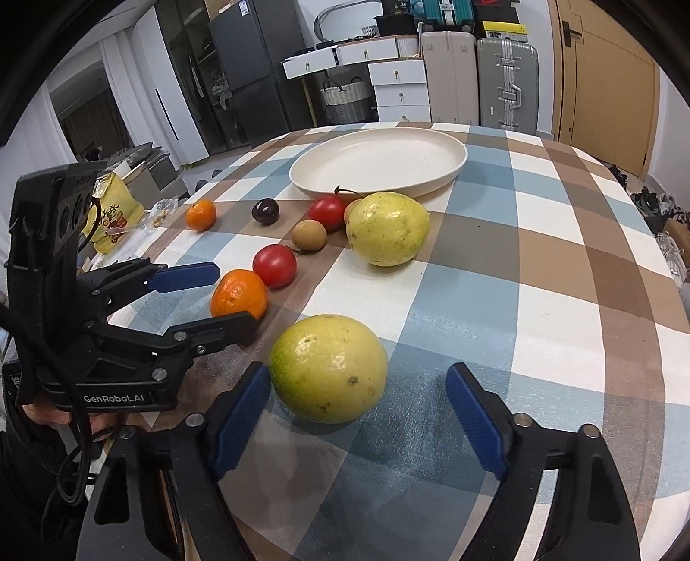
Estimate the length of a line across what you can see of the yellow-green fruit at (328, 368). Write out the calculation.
Actual size: about 5.0 cm
Edge pixels: (328, 313), (328, 424)
Apparent size = 424 - 313 = 111 px
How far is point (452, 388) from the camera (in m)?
0.11
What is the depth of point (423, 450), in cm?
11.5
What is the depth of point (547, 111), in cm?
131.9
